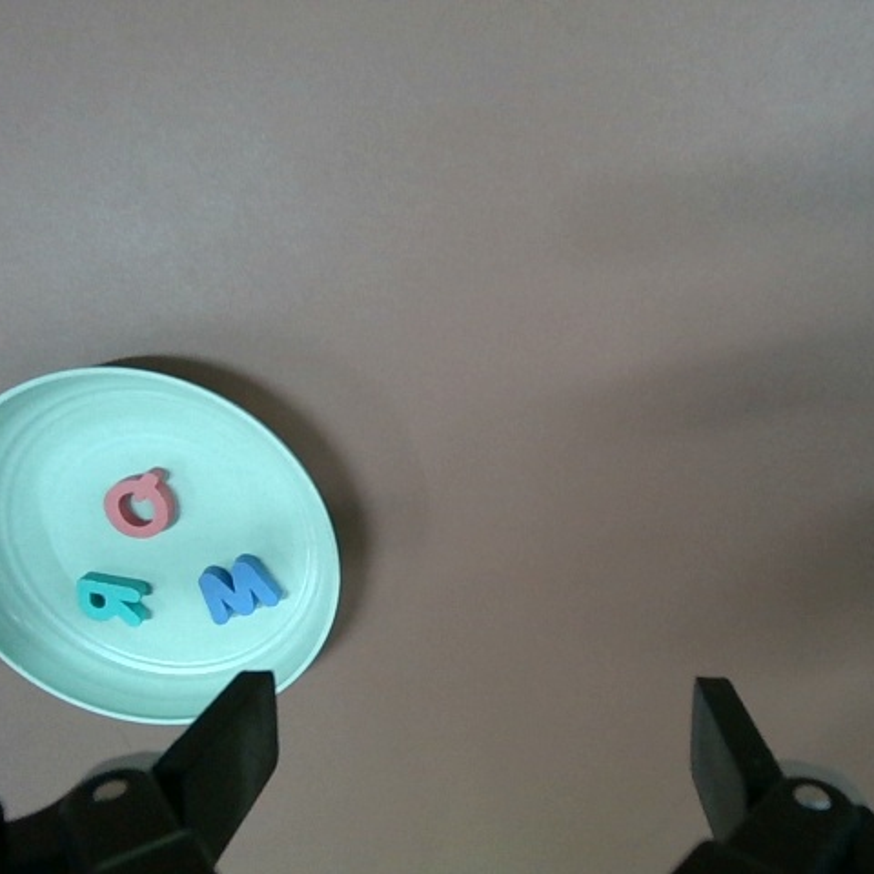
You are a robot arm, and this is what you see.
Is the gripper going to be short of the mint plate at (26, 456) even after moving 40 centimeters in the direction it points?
no

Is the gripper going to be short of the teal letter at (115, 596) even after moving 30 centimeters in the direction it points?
no

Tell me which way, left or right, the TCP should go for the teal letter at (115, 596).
left

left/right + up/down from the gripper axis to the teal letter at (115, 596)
left: 21.1 centimeters; down: 3.7 centimeters

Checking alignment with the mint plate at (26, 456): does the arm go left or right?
left

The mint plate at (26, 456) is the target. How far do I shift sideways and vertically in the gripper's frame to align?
left: 24.4 centimeters; up: 4.0 centimeters

